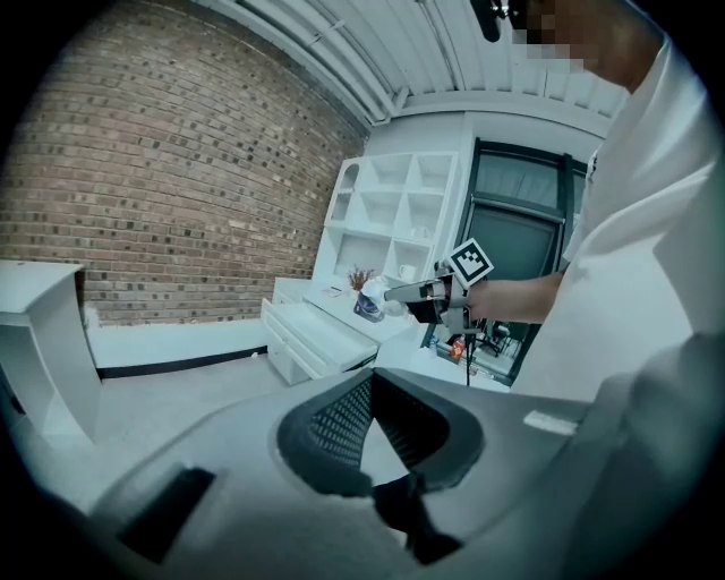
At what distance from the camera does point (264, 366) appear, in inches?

The depth is 49.9 inches.

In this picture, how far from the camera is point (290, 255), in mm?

About 1442 millimeters from the camera.

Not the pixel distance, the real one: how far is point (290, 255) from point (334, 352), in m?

approx 1.054 meters

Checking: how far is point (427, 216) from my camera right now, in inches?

47.0 inches or so.

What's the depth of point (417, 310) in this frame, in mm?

Point (417, 310) sits about 341 millimeters away.

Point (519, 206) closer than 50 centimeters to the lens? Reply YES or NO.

NO

